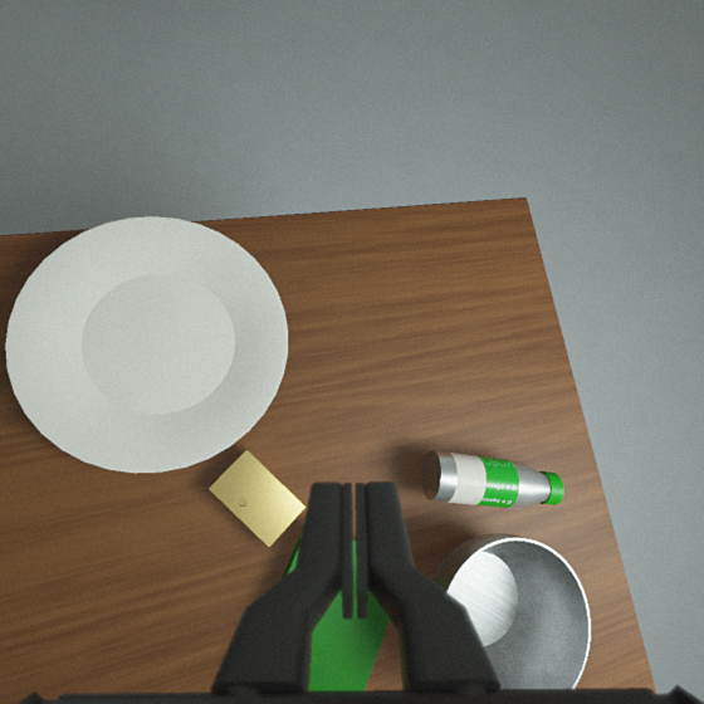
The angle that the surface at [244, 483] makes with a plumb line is 90°.
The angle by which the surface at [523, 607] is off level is 42°.
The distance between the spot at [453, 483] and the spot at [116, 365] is 30 cm.
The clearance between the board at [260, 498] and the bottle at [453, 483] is 11 cm.
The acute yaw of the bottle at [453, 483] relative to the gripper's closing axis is 8°.
